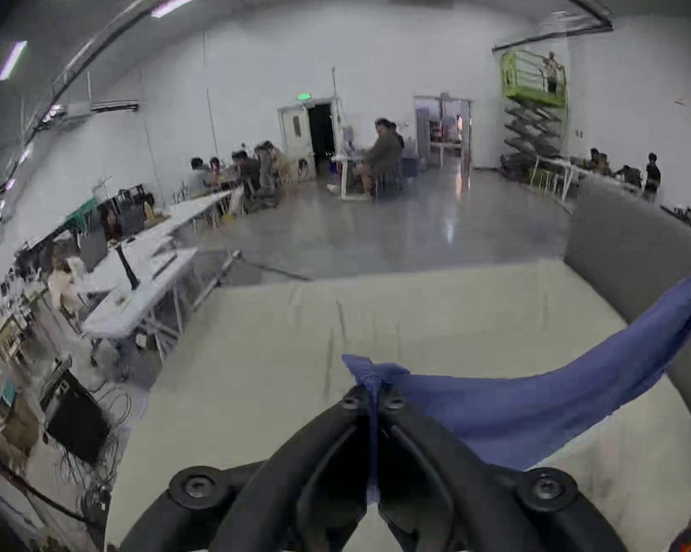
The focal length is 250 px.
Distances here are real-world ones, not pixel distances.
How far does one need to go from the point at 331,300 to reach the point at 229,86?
23.336ft

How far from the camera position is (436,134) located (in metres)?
5.706

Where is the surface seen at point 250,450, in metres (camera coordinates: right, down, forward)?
(-0.264, 0.460, 0.521)

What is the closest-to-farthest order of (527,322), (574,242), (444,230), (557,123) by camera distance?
(527,322) < (574,242) < (444,230) < (557,123)

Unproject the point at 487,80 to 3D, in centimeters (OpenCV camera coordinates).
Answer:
(369.5, -542.1, 453.8)

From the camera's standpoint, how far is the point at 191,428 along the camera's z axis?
57.3 centimetres

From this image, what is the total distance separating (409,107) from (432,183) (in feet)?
7.953

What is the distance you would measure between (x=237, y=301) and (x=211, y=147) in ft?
22.401

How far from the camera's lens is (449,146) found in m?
5.868

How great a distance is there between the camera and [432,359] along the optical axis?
2.327ft

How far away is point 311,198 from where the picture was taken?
448.9 centimetres

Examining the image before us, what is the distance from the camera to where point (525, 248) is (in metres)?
2.151

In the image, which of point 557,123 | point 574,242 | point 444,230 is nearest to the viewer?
point 574,242

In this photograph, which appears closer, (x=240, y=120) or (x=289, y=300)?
(x=289, y=300)

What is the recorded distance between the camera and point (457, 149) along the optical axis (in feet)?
19.335

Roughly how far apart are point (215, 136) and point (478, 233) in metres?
6.910

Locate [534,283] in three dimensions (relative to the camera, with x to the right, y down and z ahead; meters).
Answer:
(0.879, 0.032, 0.928)

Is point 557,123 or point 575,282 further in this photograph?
point 557,123

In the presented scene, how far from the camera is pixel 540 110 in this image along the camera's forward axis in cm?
394.7

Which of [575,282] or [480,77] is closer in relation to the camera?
[575,282]

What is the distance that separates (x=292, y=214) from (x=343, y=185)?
96.3 centimetres

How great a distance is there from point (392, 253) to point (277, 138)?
5350 millimetres

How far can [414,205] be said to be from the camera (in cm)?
354.6
